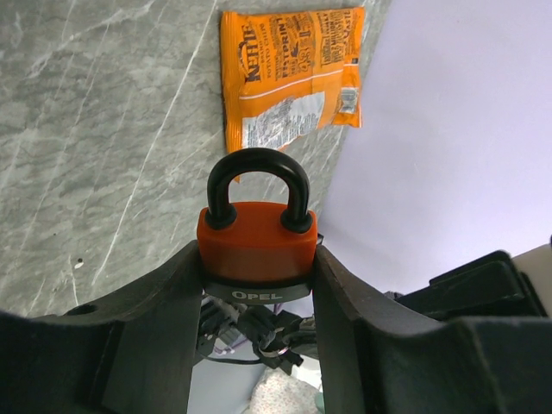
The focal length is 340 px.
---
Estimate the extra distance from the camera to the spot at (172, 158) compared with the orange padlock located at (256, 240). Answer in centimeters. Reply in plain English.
Just about 23.0 centimeters.
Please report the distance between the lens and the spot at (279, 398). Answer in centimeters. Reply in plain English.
91.1 centimeters from the camera.
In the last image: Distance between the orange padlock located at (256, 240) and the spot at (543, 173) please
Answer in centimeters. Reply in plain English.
Straight line: 61.6 centimeters.
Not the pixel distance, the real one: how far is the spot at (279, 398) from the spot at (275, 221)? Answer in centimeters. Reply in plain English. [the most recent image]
Roughly 94.0 centimeters in a straight line.
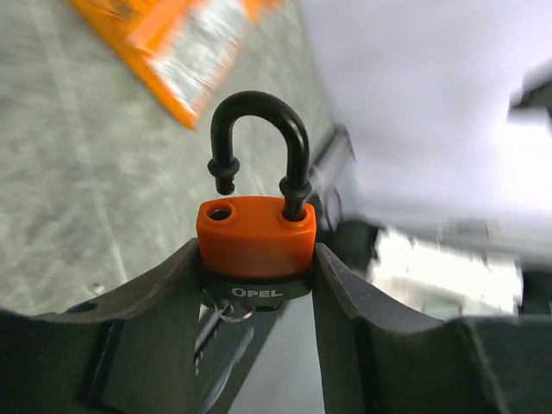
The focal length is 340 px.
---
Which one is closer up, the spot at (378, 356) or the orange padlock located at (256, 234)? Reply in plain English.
The spot at (378, 356) is the nearer one.
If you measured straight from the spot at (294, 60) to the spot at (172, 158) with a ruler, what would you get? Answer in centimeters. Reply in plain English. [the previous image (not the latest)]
Best guess: 17.4 centimeters.
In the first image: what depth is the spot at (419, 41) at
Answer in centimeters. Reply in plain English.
Around 59.2 centimeters.
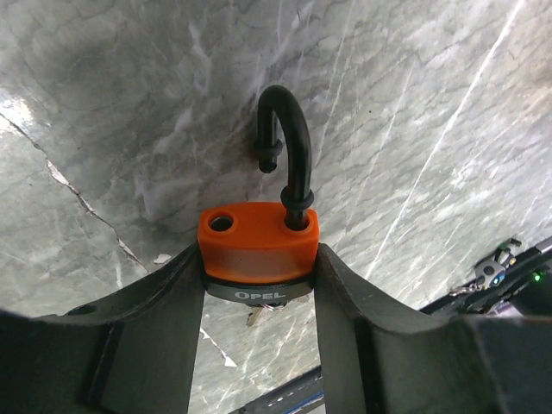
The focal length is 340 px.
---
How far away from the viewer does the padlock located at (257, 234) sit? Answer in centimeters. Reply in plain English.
I'd estimate 11.3 centimeters.
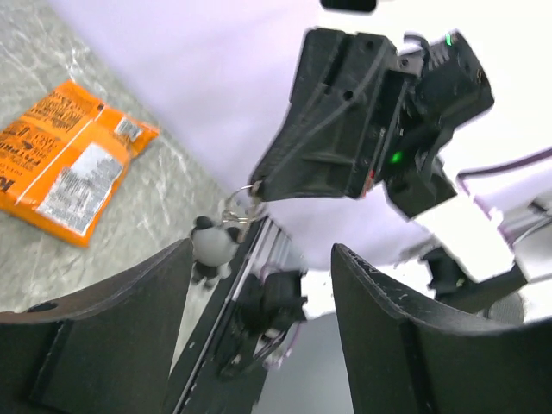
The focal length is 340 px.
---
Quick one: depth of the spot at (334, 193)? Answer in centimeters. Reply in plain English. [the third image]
Estimated at 16.5 centimeters.
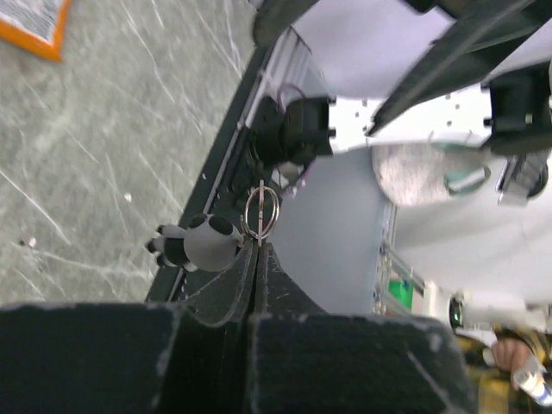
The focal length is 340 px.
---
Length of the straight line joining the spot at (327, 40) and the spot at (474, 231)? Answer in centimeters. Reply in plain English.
Roughly 108.7 centimeters.
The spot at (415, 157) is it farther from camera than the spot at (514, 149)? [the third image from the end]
No.
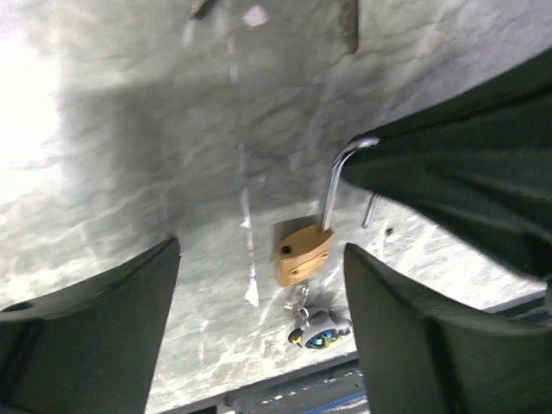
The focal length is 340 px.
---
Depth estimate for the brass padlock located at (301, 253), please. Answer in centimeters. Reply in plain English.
It's about 15.8 centimeters away.
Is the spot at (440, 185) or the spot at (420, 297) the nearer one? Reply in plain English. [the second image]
It looks like the spot at (420, 297) is nearer.
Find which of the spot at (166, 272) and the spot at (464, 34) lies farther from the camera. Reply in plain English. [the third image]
The spot at (464, 34) lies farther out.
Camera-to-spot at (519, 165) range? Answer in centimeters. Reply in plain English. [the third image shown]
Close to 23.2 centimeters.
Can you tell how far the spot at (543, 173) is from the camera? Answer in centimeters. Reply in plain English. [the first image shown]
It's 54.0 centimeters away.
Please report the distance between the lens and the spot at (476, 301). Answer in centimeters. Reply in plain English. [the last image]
29.5 centimeters.
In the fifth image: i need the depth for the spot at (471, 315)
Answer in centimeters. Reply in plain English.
Somewhere near 95.2 centimeters.
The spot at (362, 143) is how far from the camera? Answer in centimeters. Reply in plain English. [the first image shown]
That's 69.9 centimeters.
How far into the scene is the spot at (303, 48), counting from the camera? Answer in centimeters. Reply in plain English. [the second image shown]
That's 58.0 centimeters.
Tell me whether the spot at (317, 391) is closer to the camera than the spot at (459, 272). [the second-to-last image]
Yes.
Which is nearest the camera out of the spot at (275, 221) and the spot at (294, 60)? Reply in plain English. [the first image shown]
Going with the spot at (275, 221).
